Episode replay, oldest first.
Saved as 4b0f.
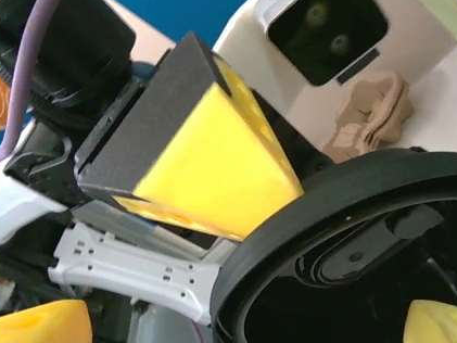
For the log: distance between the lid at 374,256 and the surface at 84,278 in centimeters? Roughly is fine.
41 centimeters

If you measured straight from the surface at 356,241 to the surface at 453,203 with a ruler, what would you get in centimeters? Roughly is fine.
3 centimeters

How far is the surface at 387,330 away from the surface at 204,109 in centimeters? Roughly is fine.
9 centimeters

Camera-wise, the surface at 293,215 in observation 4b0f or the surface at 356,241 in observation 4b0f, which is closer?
The surface at 293,215 in observation 4b0f

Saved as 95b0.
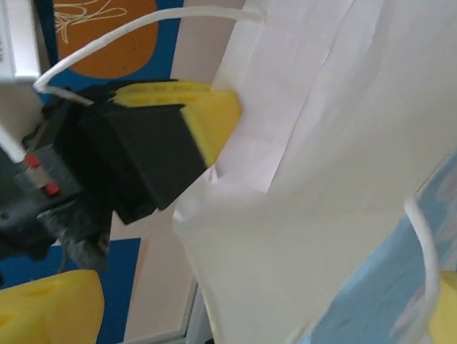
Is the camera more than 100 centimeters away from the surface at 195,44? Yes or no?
No

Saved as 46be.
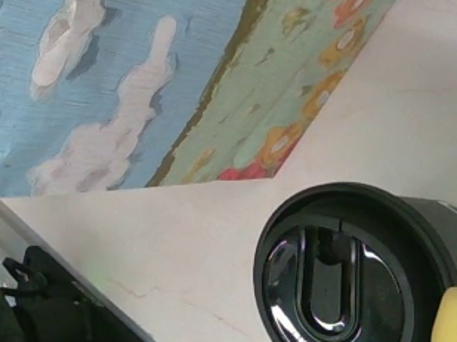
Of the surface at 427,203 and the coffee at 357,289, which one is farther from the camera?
The surface at 427,203

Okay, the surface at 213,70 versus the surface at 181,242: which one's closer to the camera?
The surface at 213,70

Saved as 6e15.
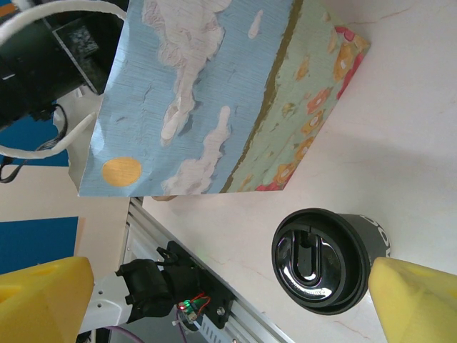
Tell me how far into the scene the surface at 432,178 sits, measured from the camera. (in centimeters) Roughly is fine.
27 centimeters

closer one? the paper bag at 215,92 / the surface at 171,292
The paper bag at 215,92

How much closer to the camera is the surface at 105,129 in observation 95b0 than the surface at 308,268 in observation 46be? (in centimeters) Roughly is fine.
6 centimeters

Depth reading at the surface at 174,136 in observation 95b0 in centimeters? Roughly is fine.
19 centimeters

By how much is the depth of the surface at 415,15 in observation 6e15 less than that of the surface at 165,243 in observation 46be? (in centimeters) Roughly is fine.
19 centimeters

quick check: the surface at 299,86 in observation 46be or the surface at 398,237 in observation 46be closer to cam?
The surface at 398,237 in observation 46be

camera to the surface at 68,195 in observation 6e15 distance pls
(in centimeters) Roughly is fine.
64 centimeters

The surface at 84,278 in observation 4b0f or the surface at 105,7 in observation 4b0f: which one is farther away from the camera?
The surface at 84,278 in observation 4b0f

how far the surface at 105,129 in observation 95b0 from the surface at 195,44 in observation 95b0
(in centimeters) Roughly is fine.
44 centimeters

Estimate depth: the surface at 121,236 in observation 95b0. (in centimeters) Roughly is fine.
68 centimeters

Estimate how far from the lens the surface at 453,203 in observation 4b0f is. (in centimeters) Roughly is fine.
11 centimeters

